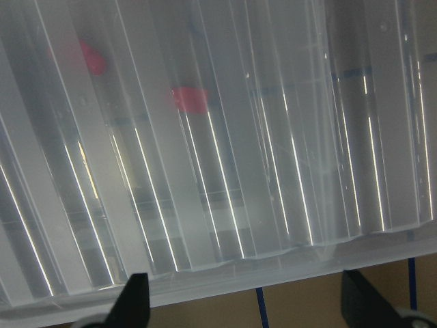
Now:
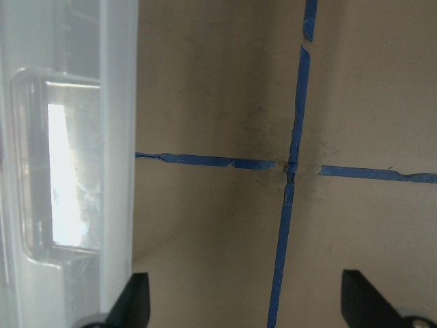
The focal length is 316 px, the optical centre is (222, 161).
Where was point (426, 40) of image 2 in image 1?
out of view
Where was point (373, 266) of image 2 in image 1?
out of view
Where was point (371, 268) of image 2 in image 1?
out of view
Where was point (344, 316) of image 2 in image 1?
on the gripper
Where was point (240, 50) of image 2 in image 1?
out of view
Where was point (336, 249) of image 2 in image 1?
out of view
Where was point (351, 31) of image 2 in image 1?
out of view
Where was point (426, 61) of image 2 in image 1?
out of view
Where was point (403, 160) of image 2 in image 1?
out of view
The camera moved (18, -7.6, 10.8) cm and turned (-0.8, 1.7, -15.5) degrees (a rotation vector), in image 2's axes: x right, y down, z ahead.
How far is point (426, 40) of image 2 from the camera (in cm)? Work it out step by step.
Same point in image 1: out of view, so can't triangulate
Depth by eye ≈ 28.2 cm
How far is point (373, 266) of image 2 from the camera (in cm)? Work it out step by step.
Same point in image 1: out of view, so can't triangulate
Depth by eye ≈ 33.8 cm
